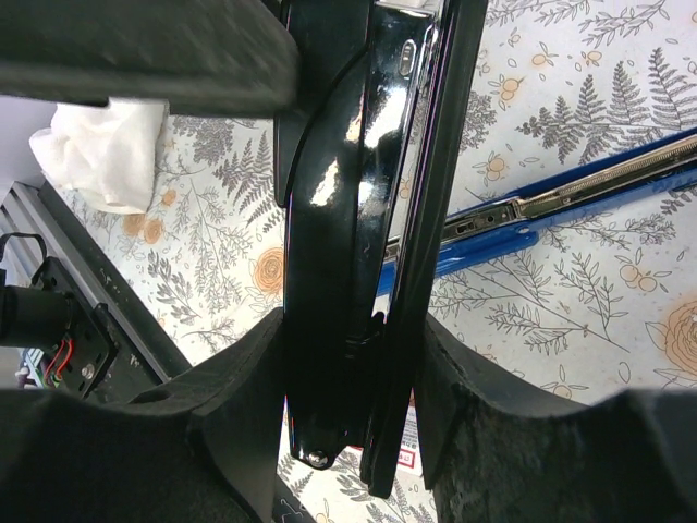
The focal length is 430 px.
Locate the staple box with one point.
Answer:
[410,436]

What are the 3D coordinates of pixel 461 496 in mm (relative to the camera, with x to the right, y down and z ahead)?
(20, 43, 78)

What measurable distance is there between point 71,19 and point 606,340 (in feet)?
0.859

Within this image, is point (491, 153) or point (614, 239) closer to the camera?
point (614, 239)

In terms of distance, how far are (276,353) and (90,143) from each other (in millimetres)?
513

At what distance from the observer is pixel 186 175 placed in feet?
1.458

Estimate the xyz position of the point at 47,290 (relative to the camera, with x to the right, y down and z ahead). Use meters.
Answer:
(-0.331, 0.026, 0.457)

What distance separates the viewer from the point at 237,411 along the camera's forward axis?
0.079 meters

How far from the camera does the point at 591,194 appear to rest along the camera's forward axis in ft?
0.760

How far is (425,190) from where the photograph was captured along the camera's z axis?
105 millimetres

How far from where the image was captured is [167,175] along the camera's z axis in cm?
46.1

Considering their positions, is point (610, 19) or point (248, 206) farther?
point (248, 206)

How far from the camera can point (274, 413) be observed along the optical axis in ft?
0.380

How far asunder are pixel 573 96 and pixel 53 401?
1.034 ft

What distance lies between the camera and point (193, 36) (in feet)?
0.259

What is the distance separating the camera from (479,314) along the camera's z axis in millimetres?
269

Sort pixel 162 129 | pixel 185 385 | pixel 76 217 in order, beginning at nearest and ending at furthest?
1. pixel 185 385
2. pixel 162 129
3. pixel 76 217

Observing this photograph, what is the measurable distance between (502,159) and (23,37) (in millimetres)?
266
